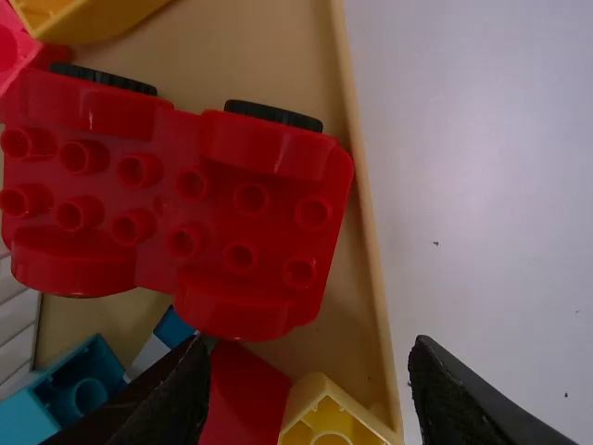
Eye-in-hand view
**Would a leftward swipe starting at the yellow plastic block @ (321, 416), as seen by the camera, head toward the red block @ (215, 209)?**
yes

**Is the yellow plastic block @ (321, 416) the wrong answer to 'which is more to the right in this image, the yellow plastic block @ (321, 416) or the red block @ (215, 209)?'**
no

